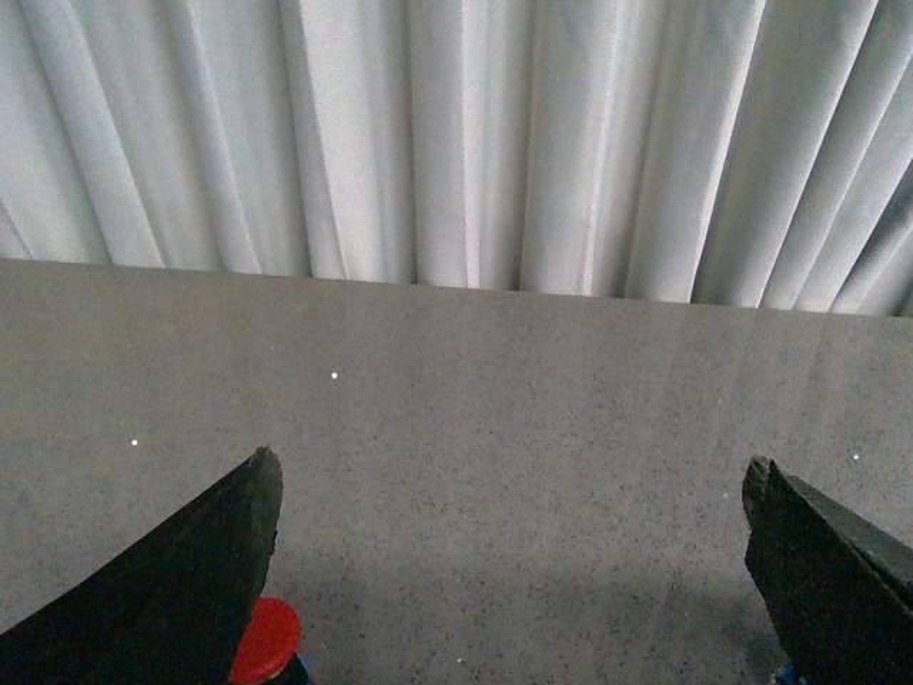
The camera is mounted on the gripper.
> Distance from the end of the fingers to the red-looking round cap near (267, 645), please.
0.201 m, roughly.
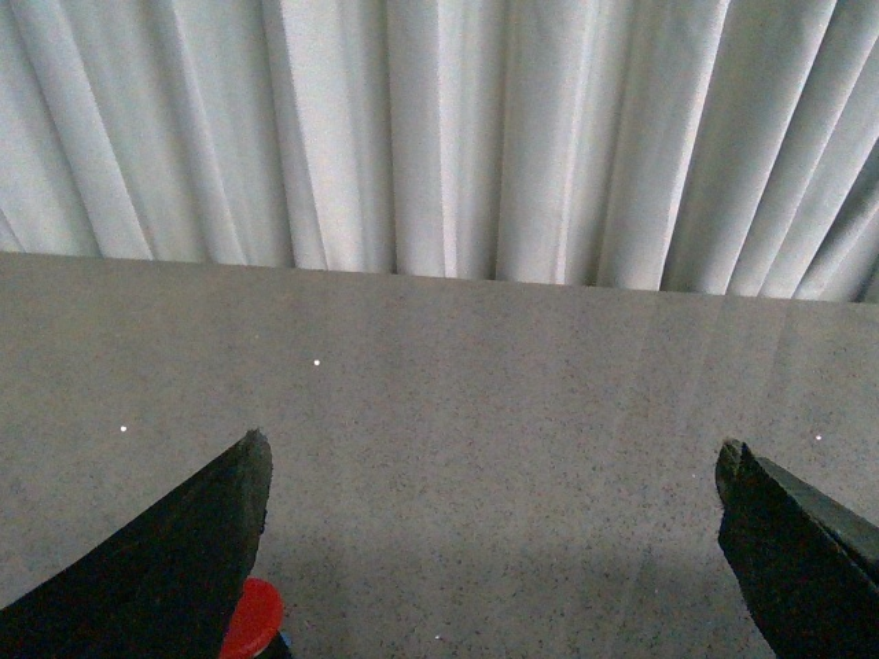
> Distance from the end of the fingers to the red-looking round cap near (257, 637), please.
0.199 m, roughly.
